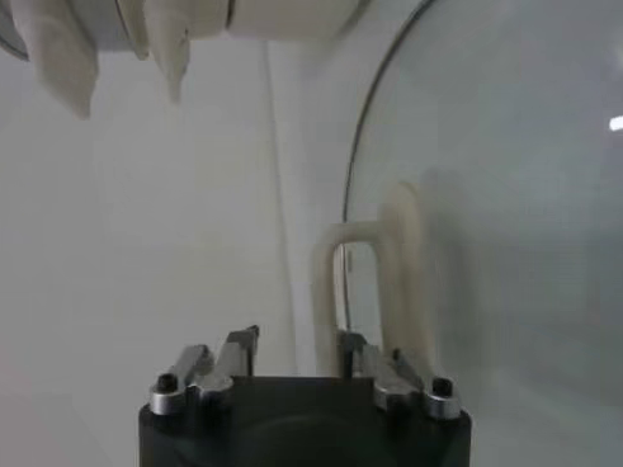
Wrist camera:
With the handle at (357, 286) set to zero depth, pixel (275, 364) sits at 0.245 metres.
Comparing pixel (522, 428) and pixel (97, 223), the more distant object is pixel (97, 223).
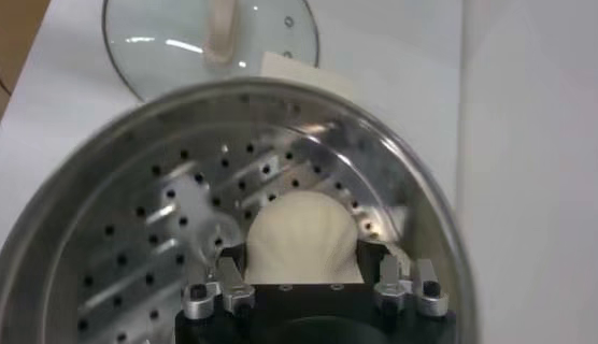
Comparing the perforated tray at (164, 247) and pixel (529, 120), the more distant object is pixel (529, 120).
